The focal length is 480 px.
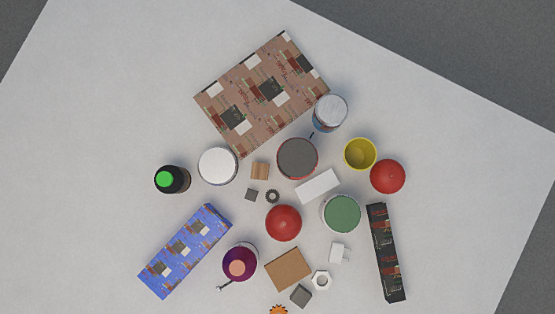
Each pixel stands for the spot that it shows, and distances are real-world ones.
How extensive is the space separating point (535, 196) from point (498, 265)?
174 millimetres

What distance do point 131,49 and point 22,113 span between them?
276 mm

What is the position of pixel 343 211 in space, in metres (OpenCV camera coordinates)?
(0.127, 0.105, 0.935)

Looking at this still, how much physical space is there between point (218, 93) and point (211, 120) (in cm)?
6.2

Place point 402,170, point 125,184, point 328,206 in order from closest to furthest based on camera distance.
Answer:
point 328,206
point 402,170
point 125,184

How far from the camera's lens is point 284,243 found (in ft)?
3.452

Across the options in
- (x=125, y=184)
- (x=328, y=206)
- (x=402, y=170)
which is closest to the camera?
(x=328, y=206)

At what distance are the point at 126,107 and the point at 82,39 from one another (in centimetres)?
18.4

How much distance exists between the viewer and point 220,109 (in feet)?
3.423

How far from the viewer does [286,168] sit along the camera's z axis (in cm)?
90.9

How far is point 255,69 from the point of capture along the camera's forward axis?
1048mm

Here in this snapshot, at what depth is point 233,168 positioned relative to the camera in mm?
1029

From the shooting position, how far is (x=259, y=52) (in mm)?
1051

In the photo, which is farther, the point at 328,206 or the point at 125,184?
the point at 125,184

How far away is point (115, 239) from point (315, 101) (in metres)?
0.524

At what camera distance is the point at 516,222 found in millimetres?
1049

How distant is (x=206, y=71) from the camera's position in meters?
1.079

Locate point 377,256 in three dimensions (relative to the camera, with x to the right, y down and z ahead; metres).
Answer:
(0.214, 0.213, 1.027)

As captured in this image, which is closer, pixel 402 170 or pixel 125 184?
pixel 402 170

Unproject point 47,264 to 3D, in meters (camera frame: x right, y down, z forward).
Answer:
(-0.491, 0.228, 1.056)

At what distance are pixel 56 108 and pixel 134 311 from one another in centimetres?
47.2

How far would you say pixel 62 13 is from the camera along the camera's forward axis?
1.091 meters
